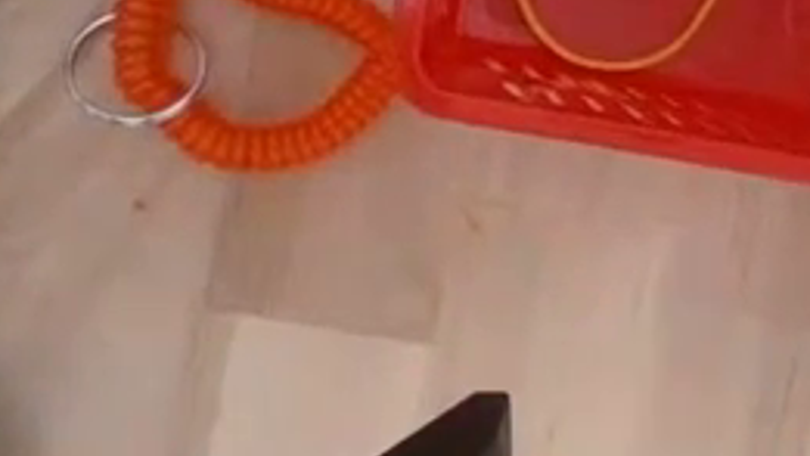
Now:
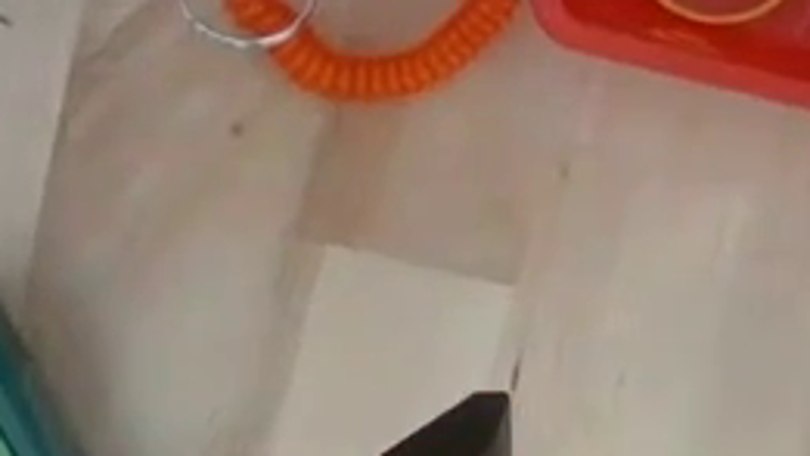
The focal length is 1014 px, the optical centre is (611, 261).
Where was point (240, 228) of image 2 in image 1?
[147, 302]
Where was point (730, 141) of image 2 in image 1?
[644, 186]
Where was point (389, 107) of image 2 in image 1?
[291, 173]
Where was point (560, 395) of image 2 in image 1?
hidden
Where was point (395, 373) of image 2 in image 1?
[315, 438]
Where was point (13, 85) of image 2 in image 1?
out of view
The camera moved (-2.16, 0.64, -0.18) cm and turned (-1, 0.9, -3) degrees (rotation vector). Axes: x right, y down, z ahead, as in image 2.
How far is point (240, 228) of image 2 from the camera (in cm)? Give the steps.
Same point in image 1: (147, 302)
Lens distortion: small
With the camera's turn undone = (147, 302) rotated by (1, -0.9, 3) degrees = (127, 260)
Parallax in x = 127 - 240 = -113 px
Pixels from centre = 127 - 611 = -484 px
Depth = (focal length · move right - pixels from centre · move ahead) / parallax = (1014 · (-2.16) - (-484) · (-0.18)) / (-113) = (-2190.24 - 87.12) / (-113) = -2277.36 / (-113) = 20.2 cm
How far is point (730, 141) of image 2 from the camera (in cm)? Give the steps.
Same point in image 1: (644, 186)
Lens distortion: small
With the camera's turn undone = (644, 186) rotated by (1, -0.9, 3) degrees = (632, 170)
Parallax in x = 632 - 730 = -98 px
Pixels from centre = 632 - 611 = 21 px
Depth = (focal length · move right - pixels from centre · move ahead) / parallax = (1014 · (-2.16) - 21 · (-0.18)) / (-98) = (-2190.24 - (-3.78)) / (-98) = -2186.46 / (-98) = 22.3 cm
